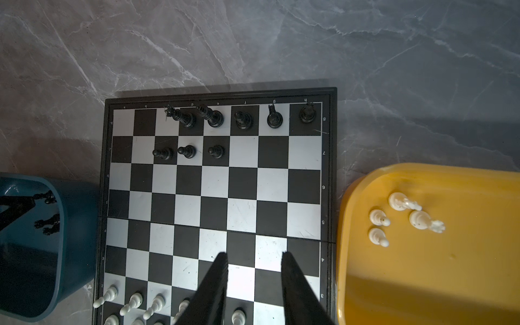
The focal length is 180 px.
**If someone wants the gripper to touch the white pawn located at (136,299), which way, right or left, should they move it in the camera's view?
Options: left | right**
left

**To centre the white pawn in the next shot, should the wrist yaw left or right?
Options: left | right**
left

